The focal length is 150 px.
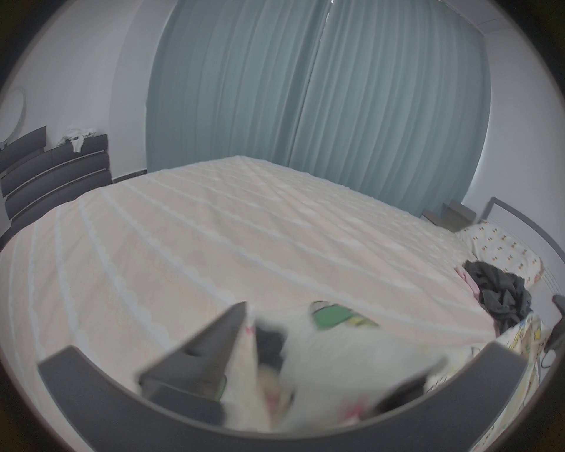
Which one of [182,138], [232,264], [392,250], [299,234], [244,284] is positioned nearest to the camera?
[244,284]

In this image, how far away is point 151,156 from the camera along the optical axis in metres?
1.306

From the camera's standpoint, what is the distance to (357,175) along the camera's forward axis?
1046mm

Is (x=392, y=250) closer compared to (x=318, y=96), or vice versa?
(x=392, y=250)

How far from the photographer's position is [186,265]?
17.8 cm

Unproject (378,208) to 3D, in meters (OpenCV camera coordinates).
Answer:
(0.468, -0.085, 0.663)

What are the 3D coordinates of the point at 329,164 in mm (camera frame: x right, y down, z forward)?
(353, -458, 1058)

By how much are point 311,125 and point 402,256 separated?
1.015m

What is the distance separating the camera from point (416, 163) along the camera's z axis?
2.865ft

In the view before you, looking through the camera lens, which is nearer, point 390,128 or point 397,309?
point 397,309

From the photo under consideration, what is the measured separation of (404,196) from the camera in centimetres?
101.1

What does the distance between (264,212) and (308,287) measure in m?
0.206

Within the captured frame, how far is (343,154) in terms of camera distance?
1.003 metres

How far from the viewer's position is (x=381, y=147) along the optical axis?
0.919 meters

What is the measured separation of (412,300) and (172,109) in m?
1.984

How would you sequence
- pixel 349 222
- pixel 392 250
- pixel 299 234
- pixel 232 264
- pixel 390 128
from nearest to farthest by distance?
pixel 232 264 → pixel 299 234 → pixel 392 250 → pixel 349 222 → pixel 390 128

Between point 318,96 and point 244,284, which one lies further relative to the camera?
point 318,96

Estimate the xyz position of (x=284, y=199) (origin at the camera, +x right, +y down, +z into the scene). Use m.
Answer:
(0.007, -0.079, 0.446)

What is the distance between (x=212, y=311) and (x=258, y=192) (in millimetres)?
359

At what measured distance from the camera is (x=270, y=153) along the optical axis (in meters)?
1.098

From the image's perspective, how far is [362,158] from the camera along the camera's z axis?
0.984m

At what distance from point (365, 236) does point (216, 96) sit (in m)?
1.452

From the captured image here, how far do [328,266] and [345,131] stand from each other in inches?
42.19
